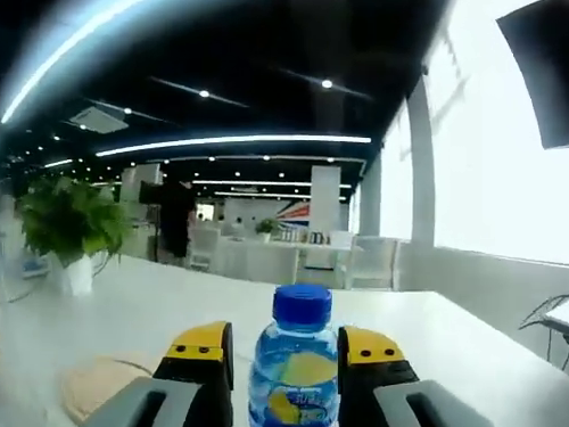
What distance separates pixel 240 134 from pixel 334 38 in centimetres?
234.5

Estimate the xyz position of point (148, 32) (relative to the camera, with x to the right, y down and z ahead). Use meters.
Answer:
(-1.443, -1.900, 1.705)

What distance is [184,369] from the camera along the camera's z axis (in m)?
0.065

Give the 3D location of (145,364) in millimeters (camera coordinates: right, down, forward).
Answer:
(-222, 242, 282)

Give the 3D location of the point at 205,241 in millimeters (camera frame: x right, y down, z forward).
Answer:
(-963, 349, 2832)

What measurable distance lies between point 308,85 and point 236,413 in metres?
3.233

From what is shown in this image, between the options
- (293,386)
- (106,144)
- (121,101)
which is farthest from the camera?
(106,144)

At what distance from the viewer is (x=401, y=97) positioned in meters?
2.821

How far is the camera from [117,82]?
2.357 meters

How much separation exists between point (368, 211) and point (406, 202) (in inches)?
85.86

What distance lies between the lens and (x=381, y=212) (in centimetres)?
377.4

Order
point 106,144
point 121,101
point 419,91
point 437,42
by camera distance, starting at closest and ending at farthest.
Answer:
point 437,42 → point 419,91 → point 121,101 → point 106,144

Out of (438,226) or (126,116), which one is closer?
(438,226)

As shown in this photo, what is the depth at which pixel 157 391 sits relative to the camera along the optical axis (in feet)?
0.166

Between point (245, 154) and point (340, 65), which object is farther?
point (245, 154)

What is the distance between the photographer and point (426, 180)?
6.663 feet

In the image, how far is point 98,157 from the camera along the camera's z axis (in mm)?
4185

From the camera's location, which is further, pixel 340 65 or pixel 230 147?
pixel 230 147

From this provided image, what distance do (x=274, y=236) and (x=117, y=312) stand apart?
11.267ft

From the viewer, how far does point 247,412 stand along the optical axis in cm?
23.4

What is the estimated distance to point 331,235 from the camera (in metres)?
3.621

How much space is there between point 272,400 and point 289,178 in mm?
4936

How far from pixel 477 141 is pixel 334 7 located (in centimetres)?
170.0
